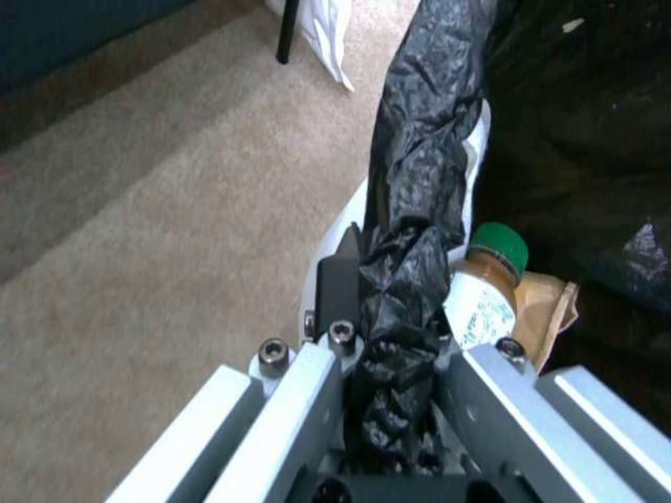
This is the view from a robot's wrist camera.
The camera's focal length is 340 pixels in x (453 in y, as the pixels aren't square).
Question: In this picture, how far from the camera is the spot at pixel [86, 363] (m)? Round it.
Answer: Around 0.38 m.

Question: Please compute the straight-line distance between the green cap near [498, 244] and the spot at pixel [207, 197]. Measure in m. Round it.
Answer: Around 0.41 m.

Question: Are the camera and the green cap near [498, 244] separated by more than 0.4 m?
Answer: No.

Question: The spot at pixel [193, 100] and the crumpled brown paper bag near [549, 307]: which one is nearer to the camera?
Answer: The crumpled brown paper bag near [549, 307].

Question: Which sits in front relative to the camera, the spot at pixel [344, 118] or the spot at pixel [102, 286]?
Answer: The spot at pixel [102, 286].

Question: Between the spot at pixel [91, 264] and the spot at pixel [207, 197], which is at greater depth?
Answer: The spot at pixel [207, 197].

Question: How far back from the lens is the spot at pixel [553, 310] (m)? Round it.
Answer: Around 0.24 m.

